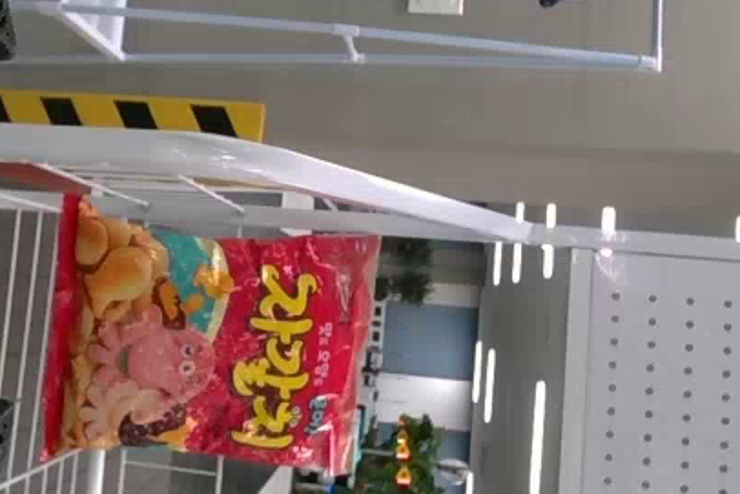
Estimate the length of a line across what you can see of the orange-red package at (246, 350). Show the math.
Actual size: about 21.1 cm
Opposite edges: (54, 326), (358, 364)
Size in pixels = sqrt((358 - 54)^2 + (364 - 326)^2) = 306 px
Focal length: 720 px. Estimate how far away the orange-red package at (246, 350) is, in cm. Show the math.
Distance from the camera = focal length * actual size / size in pixels = 720 * 21.1 / 306 = 49.6 cm
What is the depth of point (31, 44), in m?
1.727
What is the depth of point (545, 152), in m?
1.536
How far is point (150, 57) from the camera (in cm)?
159.0
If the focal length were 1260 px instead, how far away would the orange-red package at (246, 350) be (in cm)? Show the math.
Distance from the camera = focal length * actual size / size in pixels = 1260 * 21.1 / 306 = 86.9 cm
